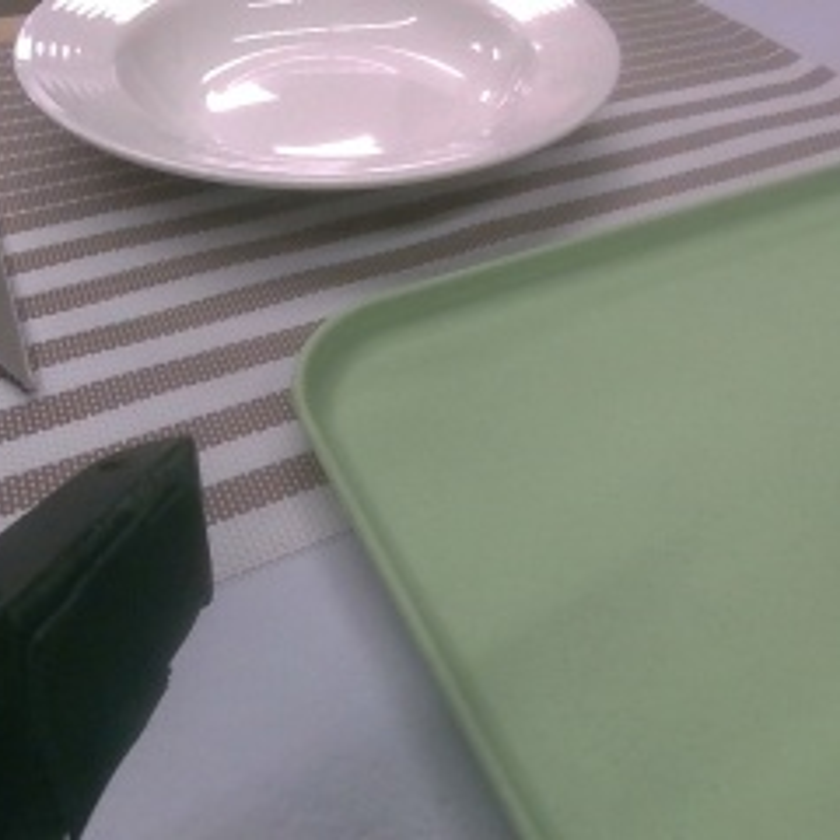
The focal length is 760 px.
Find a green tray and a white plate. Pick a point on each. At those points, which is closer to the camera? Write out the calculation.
Green tray: at (607, 414), depth ≈ 20.0 cm
White plate: at (320, 96), depth ≈ 29.5 cm
Comparison: 20.0 < 29.5
Closer to the camera: green tray
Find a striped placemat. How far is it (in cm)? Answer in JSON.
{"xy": [180, 274], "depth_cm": 22.8}
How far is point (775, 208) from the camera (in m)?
0.263
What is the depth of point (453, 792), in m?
0.140
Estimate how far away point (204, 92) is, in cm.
28.9
